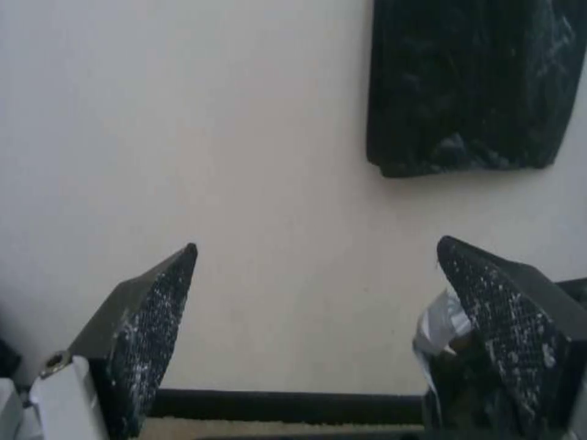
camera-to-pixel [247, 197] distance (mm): 482
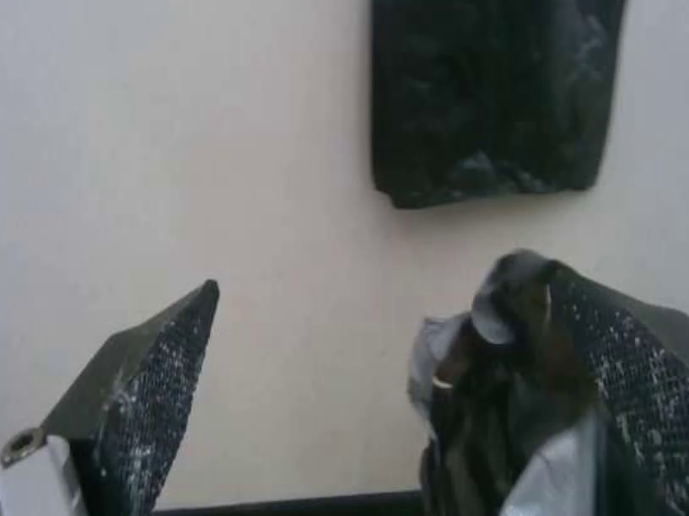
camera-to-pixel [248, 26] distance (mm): 431
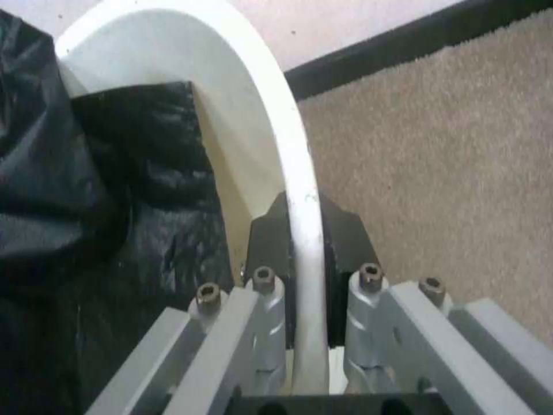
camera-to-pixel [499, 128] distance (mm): 376
